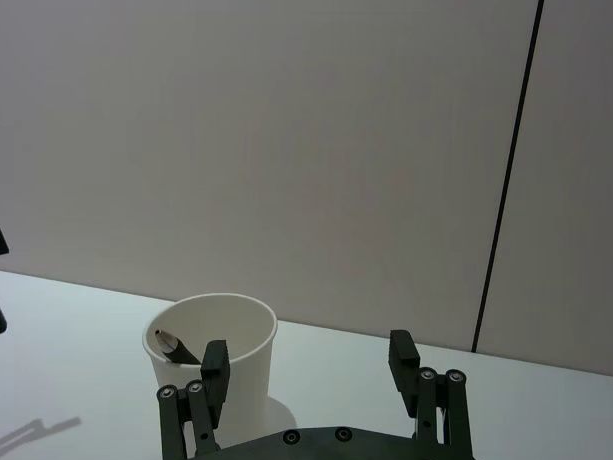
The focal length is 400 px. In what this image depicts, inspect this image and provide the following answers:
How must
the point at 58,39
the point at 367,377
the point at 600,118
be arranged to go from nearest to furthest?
the point at 600,118, the point at 367,377, the point at 58,39

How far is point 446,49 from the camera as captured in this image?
334 millimetres

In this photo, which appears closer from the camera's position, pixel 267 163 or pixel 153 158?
pixel 267 163

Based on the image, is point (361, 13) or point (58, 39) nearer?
point (361, 13)

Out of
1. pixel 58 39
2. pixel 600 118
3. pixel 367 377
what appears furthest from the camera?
pixel 58 39

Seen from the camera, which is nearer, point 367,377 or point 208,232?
point 367,377

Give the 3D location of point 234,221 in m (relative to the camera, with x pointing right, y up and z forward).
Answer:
(-0.082, 0.010, 0.448)

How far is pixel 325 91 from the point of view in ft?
1.22

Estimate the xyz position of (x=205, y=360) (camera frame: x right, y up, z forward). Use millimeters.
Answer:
(-39, -50, 150)

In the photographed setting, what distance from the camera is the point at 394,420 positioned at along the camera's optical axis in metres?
0.34

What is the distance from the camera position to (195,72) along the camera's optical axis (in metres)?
0.40

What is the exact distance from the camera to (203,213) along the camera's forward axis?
45.5 centimetres

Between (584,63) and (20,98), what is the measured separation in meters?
0.58

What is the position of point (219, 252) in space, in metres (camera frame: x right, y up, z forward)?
(-0.104, -0.027, 0.468)

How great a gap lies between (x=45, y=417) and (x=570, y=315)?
489 millimetres

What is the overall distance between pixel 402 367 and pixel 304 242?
28.9 centimetres

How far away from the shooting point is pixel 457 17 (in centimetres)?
32.4

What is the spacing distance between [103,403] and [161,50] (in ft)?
1.14

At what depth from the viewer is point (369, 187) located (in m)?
0.39

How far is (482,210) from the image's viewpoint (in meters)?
0.37

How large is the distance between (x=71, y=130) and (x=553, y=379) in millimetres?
591

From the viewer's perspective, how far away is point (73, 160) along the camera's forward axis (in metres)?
0.48

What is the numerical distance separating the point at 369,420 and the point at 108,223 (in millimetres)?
388
